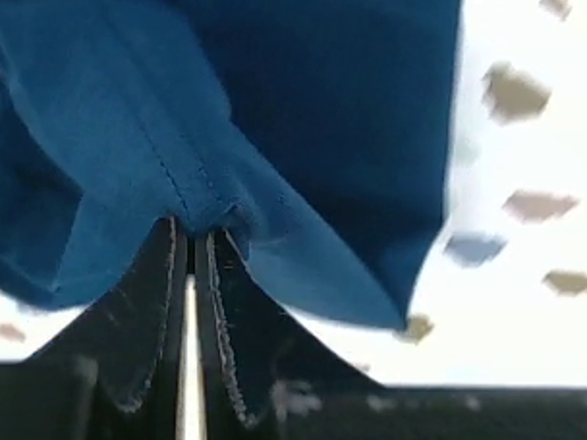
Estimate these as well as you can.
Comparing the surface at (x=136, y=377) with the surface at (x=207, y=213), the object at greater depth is the surface at (x=207, y=213).
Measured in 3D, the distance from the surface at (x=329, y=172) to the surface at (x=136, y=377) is 17.6 centimeters.
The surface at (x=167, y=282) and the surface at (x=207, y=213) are 2.6 centimeters apart.
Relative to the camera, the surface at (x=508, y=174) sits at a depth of 24.3 centimeters.
